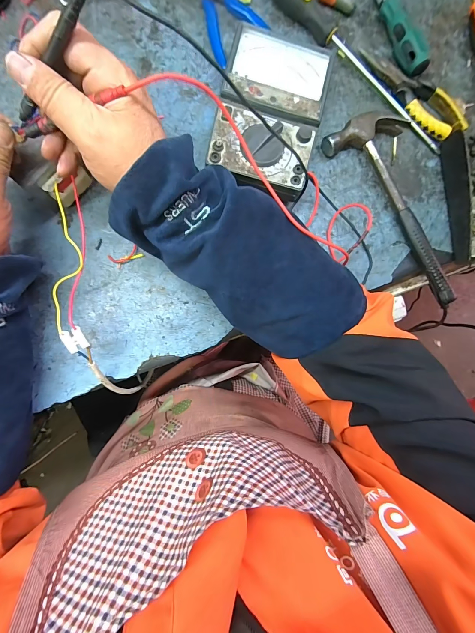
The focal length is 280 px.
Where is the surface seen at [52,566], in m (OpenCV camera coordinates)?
(-0.125, 0.169, 0.192)

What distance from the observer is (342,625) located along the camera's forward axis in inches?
5.56

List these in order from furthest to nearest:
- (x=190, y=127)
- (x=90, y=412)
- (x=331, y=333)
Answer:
(x=90, y=412) > (x=190, y=127) > (x=331, y=333)

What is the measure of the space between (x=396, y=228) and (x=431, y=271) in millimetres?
68

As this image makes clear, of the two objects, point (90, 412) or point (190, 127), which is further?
point (90, 412)

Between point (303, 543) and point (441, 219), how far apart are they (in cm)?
39.4

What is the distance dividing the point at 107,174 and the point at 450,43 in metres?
0.502

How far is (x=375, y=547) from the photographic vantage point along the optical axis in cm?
17.1

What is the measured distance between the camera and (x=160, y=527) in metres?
0.191

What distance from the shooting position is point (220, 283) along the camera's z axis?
0.786 ft

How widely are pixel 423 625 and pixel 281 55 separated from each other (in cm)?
47.3

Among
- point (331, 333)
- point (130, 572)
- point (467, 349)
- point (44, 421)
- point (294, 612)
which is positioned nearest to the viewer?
point (294, 612)

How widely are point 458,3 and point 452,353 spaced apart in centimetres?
119.5

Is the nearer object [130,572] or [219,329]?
[130,572]

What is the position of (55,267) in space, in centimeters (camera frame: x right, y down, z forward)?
(-20.1, -5.5, 31.5)

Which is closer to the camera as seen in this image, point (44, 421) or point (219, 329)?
point (219, 329)

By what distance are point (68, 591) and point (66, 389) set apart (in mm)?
182

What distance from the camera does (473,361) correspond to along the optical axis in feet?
4.038

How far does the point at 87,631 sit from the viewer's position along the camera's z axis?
0.151 m

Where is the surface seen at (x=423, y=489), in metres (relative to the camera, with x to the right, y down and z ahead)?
(0.125, 0.116, 0.191)

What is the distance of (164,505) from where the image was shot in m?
0.202

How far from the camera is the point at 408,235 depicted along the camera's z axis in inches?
13.74

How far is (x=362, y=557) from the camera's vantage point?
16.6cm
